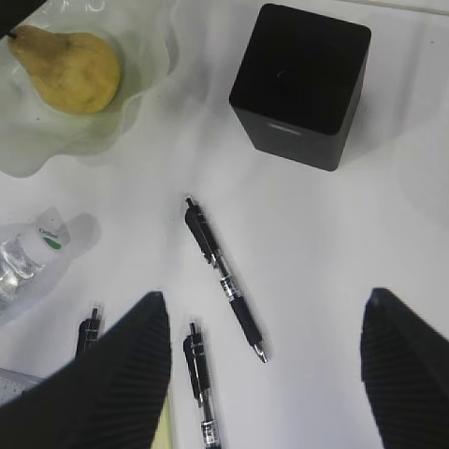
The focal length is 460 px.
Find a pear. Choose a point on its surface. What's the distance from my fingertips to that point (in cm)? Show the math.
Where the fingertips would meet: at (262, 302), depth: about 12.1 cm
Pear: at (72, 67), depth: about 36.8 cm
Forward = object depth - fingertip depth = 36.8 - 12.1 = 24.7 cm
Right of the fingertips: about -15.3 cm
Down from the fingertips: about -13.6 cm
Total distance = sqrt(forward^2 + right^2 + down^2) = sqrt(24.7^2 + (-15.3)^2 + (-13.6)^2) = 32.1 cm
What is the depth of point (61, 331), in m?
0.398
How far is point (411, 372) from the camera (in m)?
0.086
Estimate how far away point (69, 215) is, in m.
0.415
